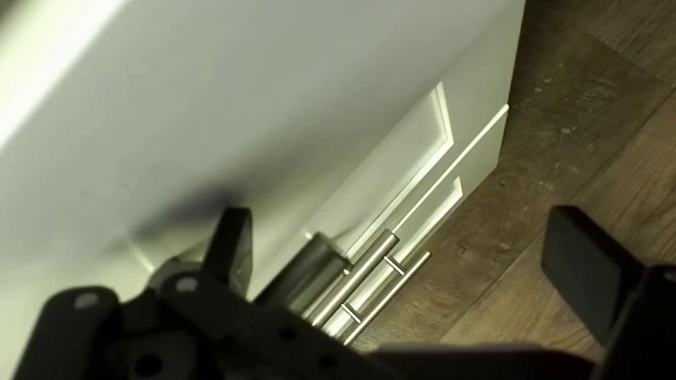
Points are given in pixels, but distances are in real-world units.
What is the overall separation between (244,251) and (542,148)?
858 mm

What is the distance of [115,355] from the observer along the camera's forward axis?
0.297 ft

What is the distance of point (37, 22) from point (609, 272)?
0.428 ft

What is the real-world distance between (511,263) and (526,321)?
3.52 inches

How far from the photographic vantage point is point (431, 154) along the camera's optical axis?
45.4cm

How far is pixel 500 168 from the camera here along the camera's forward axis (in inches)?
36.25

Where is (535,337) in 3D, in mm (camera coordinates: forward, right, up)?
(867, 300, -226)

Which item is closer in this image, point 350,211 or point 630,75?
point 350,211

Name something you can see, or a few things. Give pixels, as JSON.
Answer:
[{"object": "top drawer", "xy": [176, 80]}]

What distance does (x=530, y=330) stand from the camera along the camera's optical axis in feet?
2.855

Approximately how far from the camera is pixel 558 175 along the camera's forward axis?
35.32 inches

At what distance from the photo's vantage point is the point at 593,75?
2.986 feet

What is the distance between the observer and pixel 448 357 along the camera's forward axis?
97 millimetres

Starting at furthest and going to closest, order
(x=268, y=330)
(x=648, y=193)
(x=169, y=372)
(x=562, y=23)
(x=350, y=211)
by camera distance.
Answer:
1. (x=562, y=23)
2. (x=648, y=193)
3. (x=350, y=211)
4. (x=169, y=372)
5. (x=268, y=330)

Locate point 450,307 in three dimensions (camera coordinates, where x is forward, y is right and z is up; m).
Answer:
(0.904, 0.180, -0.189)

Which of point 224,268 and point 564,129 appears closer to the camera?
point 224,268

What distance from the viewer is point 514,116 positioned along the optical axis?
93.0cm

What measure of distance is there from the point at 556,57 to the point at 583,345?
1.500 ft
